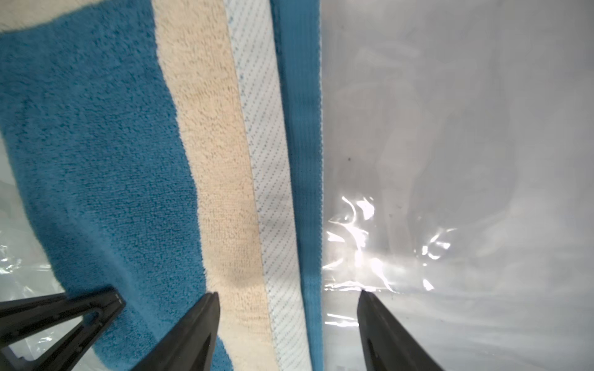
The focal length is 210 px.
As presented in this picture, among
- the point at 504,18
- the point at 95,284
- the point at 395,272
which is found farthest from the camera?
the point at 95,284

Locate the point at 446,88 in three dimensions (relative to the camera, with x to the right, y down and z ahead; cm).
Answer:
(6.5, -3.8, 8.7)

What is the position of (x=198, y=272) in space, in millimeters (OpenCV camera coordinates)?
(-57, 50, 128)

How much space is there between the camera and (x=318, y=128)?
0.10m

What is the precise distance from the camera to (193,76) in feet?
0.28

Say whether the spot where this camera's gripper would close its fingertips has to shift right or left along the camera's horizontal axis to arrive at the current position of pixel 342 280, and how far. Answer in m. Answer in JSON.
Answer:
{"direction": "right", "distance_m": 0.030}

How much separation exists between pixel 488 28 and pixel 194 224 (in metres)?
0.16

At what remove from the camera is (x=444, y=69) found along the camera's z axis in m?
0.09

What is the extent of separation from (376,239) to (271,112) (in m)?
0.08

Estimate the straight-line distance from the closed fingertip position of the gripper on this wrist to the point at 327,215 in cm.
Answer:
4.5

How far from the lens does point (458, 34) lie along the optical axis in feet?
0.27

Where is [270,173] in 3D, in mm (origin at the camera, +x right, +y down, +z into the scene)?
(-10, -6, 103)

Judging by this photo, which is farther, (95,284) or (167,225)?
(95,284)

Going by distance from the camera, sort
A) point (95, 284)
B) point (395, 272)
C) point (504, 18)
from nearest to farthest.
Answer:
point (504, 18) → point (395, 272) → point (95, 284)

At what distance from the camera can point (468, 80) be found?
0.08 meters

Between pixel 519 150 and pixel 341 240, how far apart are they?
85mm

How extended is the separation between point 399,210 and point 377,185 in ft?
0.05

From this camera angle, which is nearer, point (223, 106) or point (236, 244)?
point (223, 106)

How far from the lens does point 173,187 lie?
0.11m

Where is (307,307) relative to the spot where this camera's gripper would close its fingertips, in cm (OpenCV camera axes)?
(0.9, 1.7, 2.9)

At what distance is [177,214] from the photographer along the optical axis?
11.5 centimetres

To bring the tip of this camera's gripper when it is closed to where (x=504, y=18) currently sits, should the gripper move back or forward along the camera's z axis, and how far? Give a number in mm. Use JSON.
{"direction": "back", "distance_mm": 18}

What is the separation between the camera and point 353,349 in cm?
13.5

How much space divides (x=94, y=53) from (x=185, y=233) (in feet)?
0.28

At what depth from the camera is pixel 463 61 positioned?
8.3 cm

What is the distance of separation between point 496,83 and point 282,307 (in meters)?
0.14

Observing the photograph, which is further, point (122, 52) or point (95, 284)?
point (95, 284)
